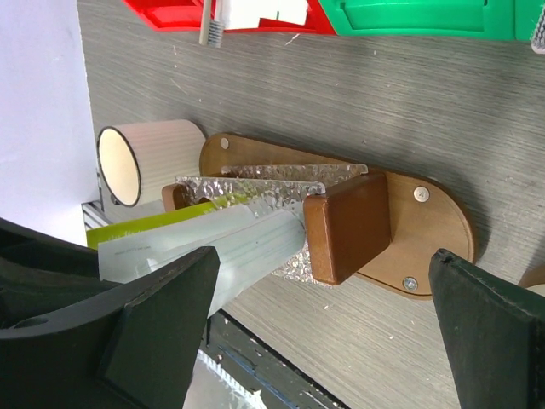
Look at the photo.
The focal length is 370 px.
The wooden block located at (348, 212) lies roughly 94 mm from the fingertips.
